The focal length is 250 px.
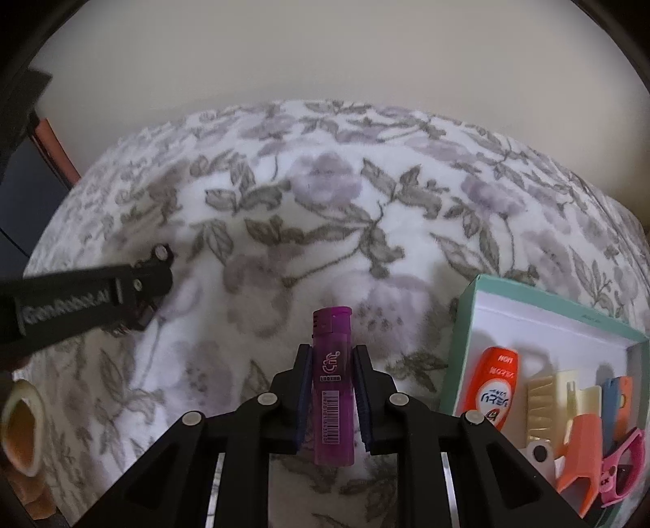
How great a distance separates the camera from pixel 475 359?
126mm

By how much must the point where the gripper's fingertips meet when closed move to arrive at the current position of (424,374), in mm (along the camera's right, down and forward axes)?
(53, 14, 0)

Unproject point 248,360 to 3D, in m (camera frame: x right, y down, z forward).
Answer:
(-0.049, 0.045, 0.142)

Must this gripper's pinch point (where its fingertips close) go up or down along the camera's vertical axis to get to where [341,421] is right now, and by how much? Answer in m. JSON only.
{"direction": "down", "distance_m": 0.027}

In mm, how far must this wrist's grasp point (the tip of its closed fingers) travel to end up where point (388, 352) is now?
34

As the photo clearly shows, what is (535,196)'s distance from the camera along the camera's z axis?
0.182 m

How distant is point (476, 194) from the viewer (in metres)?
0.184

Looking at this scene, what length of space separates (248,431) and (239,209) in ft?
0.595

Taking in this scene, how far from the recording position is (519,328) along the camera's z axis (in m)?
0.129

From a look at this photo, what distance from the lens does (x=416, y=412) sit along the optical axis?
72mm

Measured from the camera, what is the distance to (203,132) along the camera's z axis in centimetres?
29.5

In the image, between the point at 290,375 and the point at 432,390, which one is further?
the point at 432,390

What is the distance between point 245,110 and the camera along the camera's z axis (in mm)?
309

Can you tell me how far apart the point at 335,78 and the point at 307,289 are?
31.4cm

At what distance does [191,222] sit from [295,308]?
0.447 feet

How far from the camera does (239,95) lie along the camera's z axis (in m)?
0.317

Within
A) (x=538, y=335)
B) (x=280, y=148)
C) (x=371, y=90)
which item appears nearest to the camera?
(x=538, y=335)

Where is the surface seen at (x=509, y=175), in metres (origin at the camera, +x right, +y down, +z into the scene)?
(0.192, -0.118, 0.197)

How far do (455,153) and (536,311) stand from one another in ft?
0.590

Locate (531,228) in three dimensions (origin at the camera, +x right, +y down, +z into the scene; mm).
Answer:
(181, -52, 165)

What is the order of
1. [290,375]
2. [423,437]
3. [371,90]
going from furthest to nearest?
[371,90]
[290,375]
[423,437]

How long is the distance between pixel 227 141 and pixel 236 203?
140 millimetres

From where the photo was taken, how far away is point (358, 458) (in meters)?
0.112

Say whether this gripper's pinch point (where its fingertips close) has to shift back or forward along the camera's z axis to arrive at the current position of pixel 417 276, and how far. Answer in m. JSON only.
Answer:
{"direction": "forward", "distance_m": 0.028}

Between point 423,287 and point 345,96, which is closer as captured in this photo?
point 423,287

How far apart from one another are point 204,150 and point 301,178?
17.3 centimetres

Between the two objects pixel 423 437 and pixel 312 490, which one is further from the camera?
pixel 312 490
